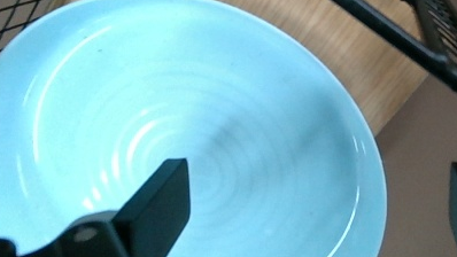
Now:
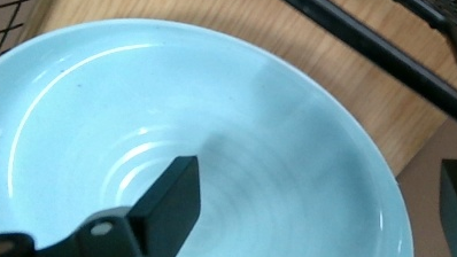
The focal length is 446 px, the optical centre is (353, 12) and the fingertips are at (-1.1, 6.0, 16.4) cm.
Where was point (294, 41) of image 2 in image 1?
[289, 14]
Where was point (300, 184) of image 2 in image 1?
[291, 144]
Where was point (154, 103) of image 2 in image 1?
[165, 67]
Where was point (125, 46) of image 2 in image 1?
[142, 16]
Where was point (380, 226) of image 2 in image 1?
[359, 179]
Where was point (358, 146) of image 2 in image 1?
[343, 109]
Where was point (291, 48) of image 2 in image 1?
[286, 20]
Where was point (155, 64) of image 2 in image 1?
[167, 33]
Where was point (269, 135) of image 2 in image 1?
[265, 98]
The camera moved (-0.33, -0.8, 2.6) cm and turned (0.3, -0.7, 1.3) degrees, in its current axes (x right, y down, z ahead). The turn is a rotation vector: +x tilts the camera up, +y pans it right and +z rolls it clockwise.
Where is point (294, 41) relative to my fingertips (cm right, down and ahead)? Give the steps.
Match in image 1: (289, 14)
Lens distortion: small
Corrected for the turn = (289, 14) rotated by (-0.3, 0.7, -1.3) degrees = (295, 18)
Parallax in y = 18 − 41 = -23 px
Pixels from centre = 18 − 12 = 6 px
Depth = (focal length × move down − pixels from centre × move ahead) ÷ parallax = (446 × (-0.8) − 6 × 2.6) ÷ (-23) = (-356.8 − 15.6) ÷ (-23) = -372.4 ÷ (-23) = 16.2 cm
Right of the camera = (x − centre x) × depth ÷ focal length = (294 − 353) × 16.2 ÷ 446 = -2.1 cm
Down from the camera = (y − centre y) × depth ÷ focal length = (41 − 12) × 16.2 ÷ 446 = 1.1 cm
Offset = (right, down, depth) − fingertips = (-2.1, 1.1, 16.2) − (-1.1, 6.0, 16.4) = (-1.0, -4.9, -0.2) cm
Would the fingertips close on that exact spot? no
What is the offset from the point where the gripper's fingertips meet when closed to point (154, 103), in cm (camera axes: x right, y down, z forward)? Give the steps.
Match in image 1: (165, 67)
Lens distortion: small
Corrected for the turn = (165, 67) rotated by (-0.3, 0.7, -1.3) degrees = (173, 73)
Parallax in y = 73 − 103 = -30 px
Pixels from centre = 73 − 12 = 61 px
Depth = (focal length × move down − pixels from centre × move ahead) ÷ parallax = (446 × (-0.8) − 61 × 2.6) ÷ (-30) = (-356.8 − 158.6) ÷ (-30) = -515.4 ÷ (-30) = 17.2 cm
Right of the camera = (x − centre x) × depth ÷ focal length = (154 − 353) × 17.2 ÷ 446 = -7.7 cm
Down from the camera = (y − centre y) × depth ÷ focal length = (103 − 12) × 17.2 ÷ 446 = 3.5 cm
Offset = (right, down, depth) − fingertips = (-7.7, 3.5, 17.2) − (-1.1, 6.0, 16.4) = (-6.6, -2.5, 0.8) cm
Would the fingertips close on that exact spot? no
